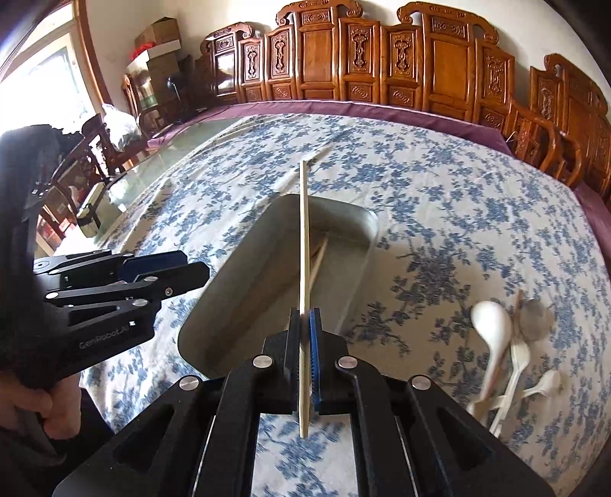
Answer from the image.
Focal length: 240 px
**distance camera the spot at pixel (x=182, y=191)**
I'd say 43 cm.

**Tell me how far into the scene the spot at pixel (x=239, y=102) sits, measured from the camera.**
The spot at pixel (x=239, y=102) sits about 134 cm away.

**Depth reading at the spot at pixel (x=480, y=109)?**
Somewhere near 72 cm.

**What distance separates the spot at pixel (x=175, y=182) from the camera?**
The depth is 45 cm.

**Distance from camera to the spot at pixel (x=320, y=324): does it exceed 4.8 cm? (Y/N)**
Y

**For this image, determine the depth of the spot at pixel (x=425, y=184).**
It's about 34 cm away.

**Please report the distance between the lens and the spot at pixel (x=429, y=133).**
Roughly 46 cm.

